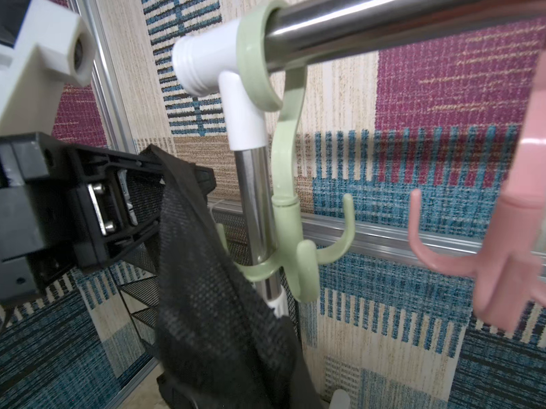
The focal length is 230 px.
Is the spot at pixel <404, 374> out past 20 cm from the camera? yes
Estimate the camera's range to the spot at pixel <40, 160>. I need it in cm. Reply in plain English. From where the picture was taken, the spot at pixel <40, 160> is about 9.9 cm away.
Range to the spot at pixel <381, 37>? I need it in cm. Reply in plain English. The range from the camera to the spot at pixel <381, 37> is 8.6 cm.
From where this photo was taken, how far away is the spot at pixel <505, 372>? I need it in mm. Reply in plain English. The camera is separated from the spot at pixel <505, 372> by 310 mm.
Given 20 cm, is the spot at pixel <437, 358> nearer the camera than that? no
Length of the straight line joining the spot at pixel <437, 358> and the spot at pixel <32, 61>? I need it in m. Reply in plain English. In the real scene, the spot at pixel <437, 358> and the spot at pixel <32, 61> are separated by 0.531 m, point to point.
